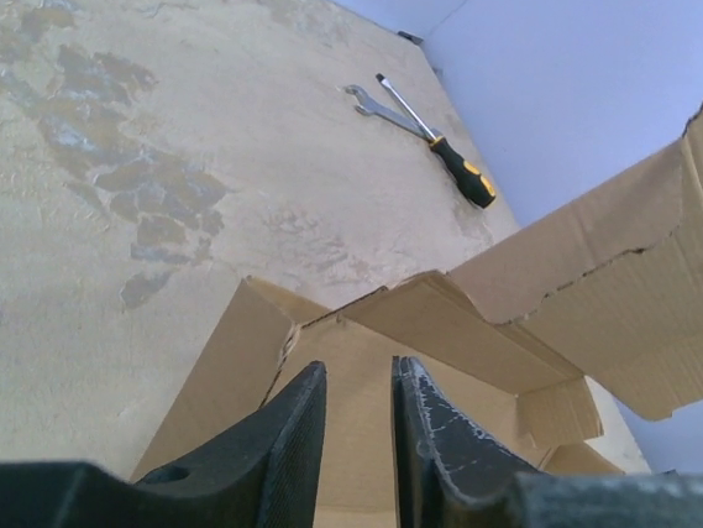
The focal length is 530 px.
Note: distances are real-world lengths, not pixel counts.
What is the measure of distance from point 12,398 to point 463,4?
0.81m

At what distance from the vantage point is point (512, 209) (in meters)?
0.78

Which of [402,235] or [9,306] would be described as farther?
[402,235]

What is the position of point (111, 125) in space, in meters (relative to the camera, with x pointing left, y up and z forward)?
(0.135, 0.078, 0.314)

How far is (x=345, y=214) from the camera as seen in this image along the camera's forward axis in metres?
0.43

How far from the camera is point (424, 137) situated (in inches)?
24.81

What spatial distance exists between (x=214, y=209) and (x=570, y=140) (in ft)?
1.85

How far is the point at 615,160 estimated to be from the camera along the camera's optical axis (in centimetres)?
68.7

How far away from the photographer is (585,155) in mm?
711

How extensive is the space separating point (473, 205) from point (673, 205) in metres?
0.50

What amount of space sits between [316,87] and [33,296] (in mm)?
340

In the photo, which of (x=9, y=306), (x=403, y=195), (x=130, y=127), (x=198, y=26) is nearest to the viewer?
(x=9, y=306)

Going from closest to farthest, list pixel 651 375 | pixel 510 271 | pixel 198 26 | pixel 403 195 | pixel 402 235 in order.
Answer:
pixel 510 271 → pixel 651 375 → pixel 198 26 → pixel 402 235 → pixel 403 195

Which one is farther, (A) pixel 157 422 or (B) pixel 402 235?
(B) pixel 402 235

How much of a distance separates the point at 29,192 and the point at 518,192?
654mm

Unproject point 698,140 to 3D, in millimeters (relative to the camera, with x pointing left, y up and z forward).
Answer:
(-111, 40, 162)

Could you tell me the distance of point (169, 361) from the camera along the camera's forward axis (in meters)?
0.27

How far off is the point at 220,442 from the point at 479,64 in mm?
811

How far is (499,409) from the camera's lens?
32.3cm

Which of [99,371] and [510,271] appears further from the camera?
[99,371]

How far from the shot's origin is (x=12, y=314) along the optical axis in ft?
0.75

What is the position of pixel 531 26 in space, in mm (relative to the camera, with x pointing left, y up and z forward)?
(-258, 338, 747)

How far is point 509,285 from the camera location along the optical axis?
6.88 inches
